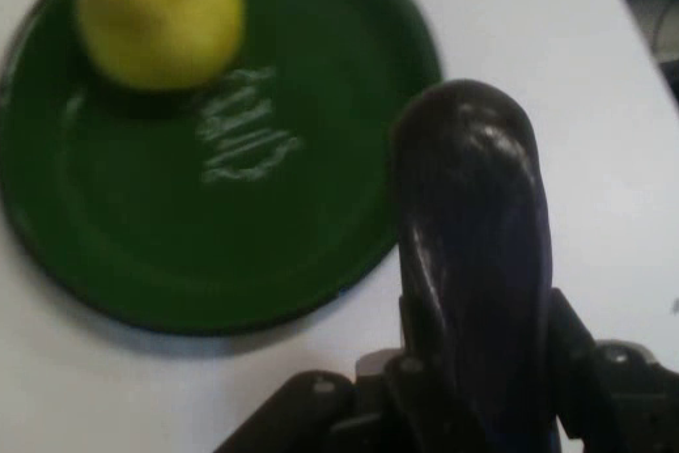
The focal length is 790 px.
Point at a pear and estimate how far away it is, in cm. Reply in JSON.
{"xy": [158, 9], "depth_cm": 36.4}
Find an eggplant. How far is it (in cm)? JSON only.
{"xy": [470, 244], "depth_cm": 16.1}
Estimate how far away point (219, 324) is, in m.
0.37
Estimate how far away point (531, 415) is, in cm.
15.7
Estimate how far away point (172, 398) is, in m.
0.38
